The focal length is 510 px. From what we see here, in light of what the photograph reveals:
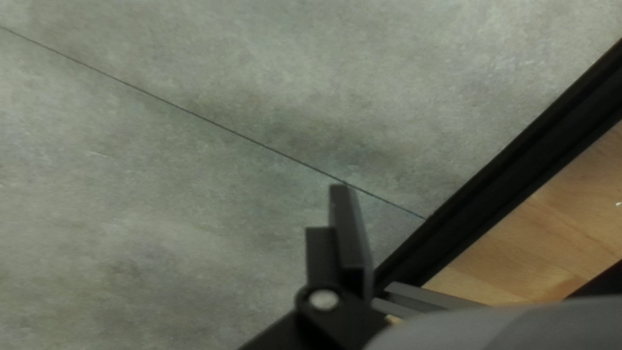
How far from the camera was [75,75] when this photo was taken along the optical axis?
220mm

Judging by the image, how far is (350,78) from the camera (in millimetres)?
234

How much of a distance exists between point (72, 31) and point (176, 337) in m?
0.226

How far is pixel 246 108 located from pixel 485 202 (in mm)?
143

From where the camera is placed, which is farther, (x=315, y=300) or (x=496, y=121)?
(x=496, y=121)

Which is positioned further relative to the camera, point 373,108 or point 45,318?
point 45,318

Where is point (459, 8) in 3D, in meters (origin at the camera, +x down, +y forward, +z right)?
(-0.070, 0.217, 0.063)

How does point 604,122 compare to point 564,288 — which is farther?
point 564,288

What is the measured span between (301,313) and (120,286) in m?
0.243

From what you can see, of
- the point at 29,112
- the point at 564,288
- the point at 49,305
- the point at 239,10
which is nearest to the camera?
the point at 239,10

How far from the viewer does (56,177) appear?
0.835ft

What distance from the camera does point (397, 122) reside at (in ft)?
0.829

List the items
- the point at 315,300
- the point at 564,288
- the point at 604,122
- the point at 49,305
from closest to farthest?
the point at 315,300 → the point at 604,122 → the point at 49,305 → the point at 564,288

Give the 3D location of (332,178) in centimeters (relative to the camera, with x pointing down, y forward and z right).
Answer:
(0.2, 27.2, 1.2)

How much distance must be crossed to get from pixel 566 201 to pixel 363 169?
0.411 feet

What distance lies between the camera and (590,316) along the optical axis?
3.10 inches

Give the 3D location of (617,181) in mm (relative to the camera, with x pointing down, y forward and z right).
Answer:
(4, 287, 173)

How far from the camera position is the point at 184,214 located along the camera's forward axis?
0.280m

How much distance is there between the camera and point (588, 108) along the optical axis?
0.819 feet

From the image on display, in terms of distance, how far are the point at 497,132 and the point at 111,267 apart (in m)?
0.231

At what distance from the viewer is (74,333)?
1.114 feet

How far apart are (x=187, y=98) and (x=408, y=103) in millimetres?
103

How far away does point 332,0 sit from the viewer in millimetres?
210
